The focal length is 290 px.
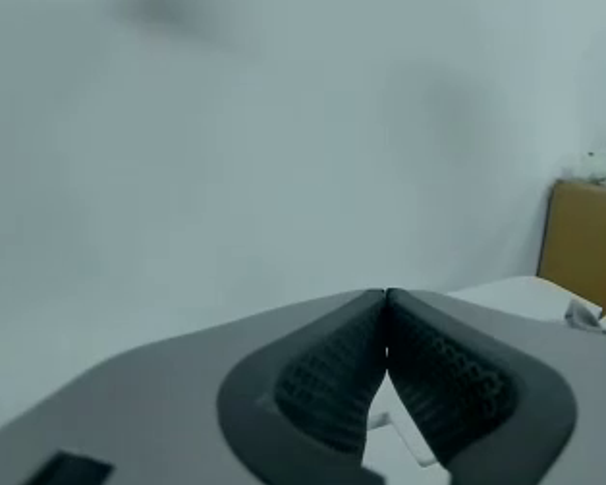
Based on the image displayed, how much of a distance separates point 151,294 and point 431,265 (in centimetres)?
43.3

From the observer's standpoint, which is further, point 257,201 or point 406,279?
point 406,279

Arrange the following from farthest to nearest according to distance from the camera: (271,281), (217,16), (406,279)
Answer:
(406,279) > (271,281) > (217,16)

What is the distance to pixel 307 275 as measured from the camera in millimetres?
441

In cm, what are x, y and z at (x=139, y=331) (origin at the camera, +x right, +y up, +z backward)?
(-22.2, -12.7, -40.8)

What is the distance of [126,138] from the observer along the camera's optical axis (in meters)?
0.325

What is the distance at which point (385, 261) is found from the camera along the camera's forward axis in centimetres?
46.7

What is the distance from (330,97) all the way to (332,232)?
0.191 m

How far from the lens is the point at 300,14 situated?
1.005 ft

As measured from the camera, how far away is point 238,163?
364 mm

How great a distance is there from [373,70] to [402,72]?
50 mm

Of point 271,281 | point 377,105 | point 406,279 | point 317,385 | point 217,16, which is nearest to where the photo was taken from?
point 317,385

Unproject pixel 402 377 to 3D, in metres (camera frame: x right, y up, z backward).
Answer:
(0.035, -0.053, -0.109)

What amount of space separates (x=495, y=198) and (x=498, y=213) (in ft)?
0.125

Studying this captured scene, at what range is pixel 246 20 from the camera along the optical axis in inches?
11.77

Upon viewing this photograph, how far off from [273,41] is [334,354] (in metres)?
0.361

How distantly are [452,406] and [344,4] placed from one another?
43.6 centimetres

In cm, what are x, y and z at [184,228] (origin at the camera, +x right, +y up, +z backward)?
(-14.8, 1.2, -37.8)

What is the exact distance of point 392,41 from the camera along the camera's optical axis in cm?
34.1

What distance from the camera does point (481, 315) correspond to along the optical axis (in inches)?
3.40

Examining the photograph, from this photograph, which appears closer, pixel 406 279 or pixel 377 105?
pixel 377 105

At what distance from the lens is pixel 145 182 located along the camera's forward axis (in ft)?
1.141
